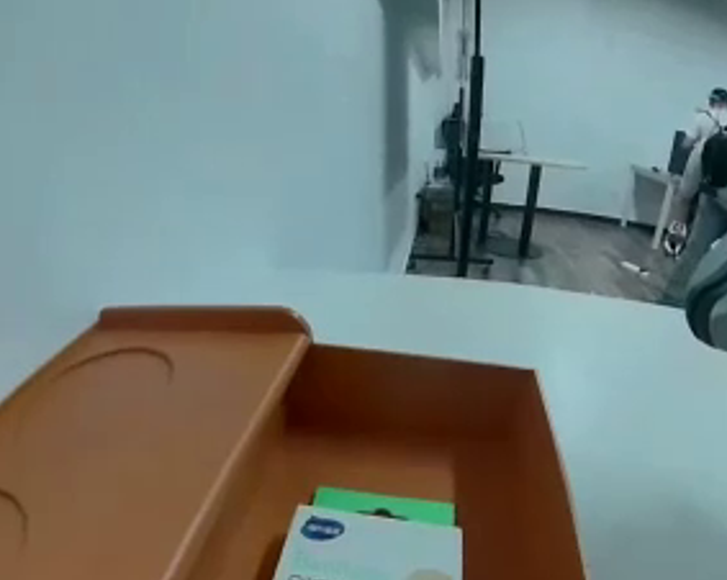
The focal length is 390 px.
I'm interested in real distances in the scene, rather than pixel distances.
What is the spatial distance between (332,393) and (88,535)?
14.4 centimetres

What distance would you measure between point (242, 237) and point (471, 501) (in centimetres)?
38.0

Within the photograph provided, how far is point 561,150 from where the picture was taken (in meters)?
4.208

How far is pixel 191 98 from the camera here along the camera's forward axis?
348mm

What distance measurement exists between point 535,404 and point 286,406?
144 millimetres

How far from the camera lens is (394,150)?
1.908 metres

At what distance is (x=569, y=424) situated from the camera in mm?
245

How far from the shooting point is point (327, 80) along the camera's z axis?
2.559ft

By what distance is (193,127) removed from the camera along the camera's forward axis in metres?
0.355

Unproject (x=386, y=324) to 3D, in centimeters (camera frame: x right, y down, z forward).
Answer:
(2.2, 3.2, 37.6)

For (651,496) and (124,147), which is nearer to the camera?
(651,496)

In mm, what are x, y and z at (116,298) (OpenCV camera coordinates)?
(-173, -3, 256)

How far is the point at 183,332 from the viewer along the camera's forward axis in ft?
0.714

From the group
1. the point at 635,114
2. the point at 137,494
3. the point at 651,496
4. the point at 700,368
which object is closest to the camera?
the point at 137,494

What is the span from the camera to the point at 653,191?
3987 mm

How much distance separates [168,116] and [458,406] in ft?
1.053

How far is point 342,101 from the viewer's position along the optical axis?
91.8 cm

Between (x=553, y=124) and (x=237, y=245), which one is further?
(x=553, y=124)

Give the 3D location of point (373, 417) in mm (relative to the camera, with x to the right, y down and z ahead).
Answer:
(6, 73, 218)

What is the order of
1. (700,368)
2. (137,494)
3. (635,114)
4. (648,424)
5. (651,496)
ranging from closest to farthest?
(137,494) < (651,496) < (648,424) < (700,368) < (635,114)

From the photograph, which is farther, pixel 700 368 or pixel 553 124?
pixel 553 124

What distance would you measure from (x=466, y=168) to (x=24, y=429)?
160.8 centimetres

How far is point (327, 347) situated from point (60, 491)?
14.4 centimetres
